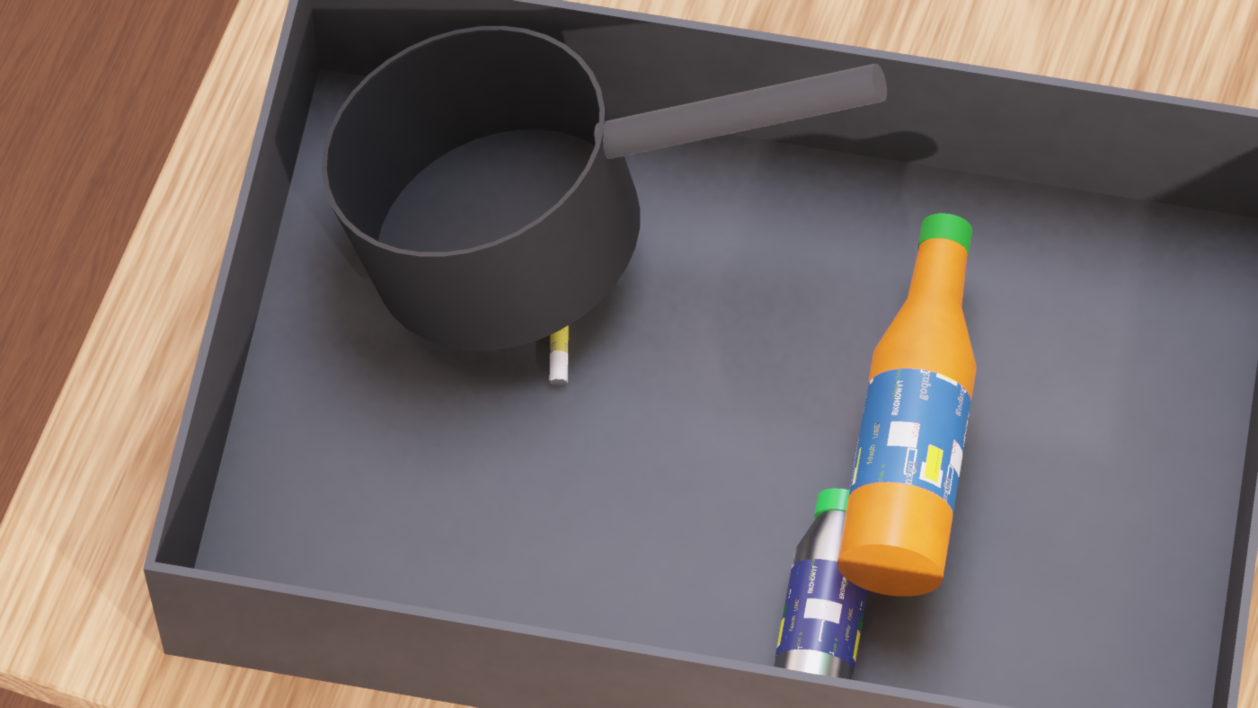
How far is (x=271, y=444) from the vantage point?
99.27 inches

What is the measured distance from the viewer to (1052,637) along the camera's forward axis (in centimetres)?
246.6

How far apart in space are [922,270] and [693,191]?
17.1cm

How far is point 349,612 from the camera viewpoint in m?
2.359

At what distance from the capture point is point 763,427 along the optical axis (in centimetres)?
252.6

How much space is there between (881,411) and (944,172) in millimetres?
222

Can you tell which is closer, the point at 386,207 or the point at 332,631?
the point at 332,631

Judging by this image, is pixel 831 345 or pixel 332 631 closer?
pixel 332 631

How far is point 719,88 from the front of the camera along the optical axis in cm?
256.9

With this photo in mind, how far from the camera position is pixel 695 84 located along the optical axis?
2571 millimetres

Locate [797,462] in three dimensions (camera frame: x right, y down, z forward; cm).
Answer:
(9.9, 6.3, 251.6)

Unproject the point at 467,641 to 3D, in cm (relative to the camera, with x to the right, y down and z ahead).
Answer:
(-8.9, 15.9, 236.5)

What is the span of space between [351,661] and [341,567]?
81mm

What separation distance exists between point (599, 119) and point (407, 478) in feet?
0.790

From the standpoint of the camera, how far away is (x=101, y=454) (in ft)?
8.274

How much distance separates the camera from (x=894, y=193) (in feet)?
8.520

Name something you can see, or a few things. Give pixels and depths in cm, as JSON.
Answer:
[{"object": "bottle", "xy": [914, 427], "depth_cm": 242.7}]
